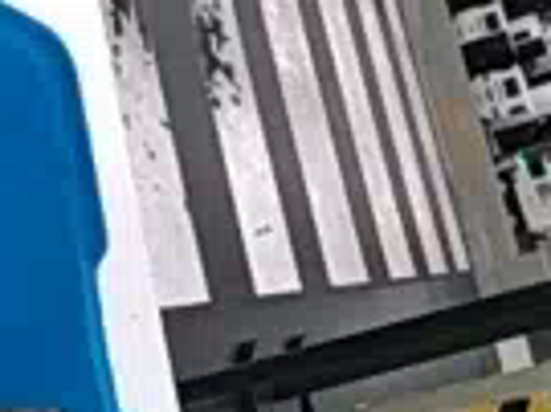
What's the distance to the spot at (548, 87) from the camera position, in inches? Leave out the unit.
320.5
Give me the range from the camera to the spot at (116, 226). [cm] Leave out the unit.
62.5
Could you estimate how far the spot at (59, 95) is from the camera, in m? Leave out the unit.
0.470
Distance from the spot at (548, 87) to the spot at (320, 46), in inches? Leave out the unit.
177.8
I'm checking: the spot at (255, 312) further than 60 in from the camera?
Yes
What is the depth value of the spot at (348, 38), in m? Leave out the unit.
4.950
